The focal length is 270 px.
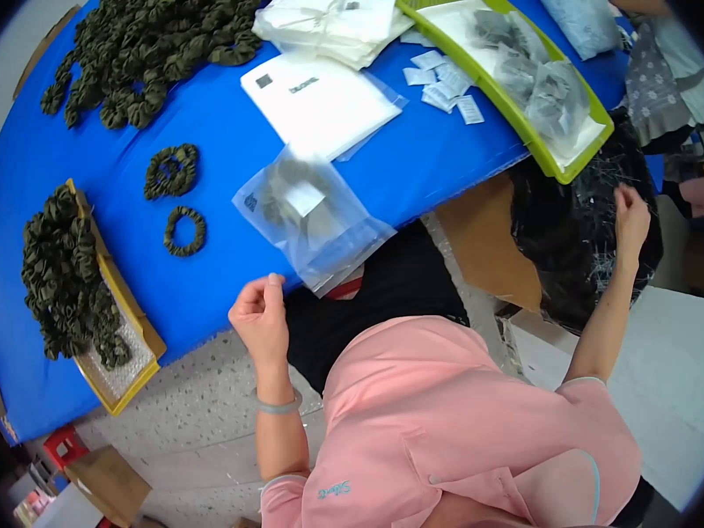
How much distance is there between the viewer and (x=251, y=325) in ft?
0.934

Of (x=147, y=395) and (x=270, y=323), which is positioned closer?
(x=270, y=323)

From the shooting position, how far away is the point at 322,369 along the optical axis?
47.5 centimetres

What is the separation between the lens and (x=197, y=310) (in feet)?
1.096

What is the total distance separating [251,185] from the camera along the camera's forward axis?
0.307 meters

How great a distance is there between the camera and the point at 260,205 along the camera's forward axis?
30.0 centimetres

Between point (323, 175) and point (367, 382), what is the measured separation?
26.0 centimetres

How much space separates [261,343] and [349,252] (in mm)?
157

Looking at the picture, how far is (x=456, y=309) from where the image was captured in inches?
19.53

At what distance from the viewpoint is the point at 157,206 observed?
32.1 centimetres

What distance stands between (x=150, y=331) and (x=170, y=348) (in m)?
0.050

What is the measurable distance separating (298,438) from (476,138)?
512 millimetres

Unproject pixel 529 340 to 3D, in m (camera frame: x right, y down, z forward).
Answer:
(0.693, 0.292, 0.856)

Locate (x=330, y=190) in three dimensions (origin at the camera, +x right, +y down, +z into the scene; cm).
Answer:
(-2.5, -8.5, 30.2)

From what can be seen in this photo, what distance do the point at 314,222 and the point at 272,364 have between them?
0.551 ft

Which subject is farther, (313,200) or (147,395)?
(147,395)

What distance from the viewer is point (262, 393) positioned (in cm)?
29.4

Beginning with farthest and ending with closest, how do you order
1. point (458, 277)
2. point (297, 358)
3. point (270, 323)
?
1. point (458, 277)
2. point (297, 358)
3. point (270, 323)

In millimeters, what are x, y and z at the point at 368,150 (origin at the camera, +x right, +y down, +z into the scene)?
(23, -149, 333)

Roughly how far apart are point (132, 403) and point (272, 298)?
1.826 m

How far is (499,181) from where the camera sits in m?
0.554

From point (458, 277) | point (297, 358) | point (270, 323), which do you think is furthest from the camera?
point (458, 277)
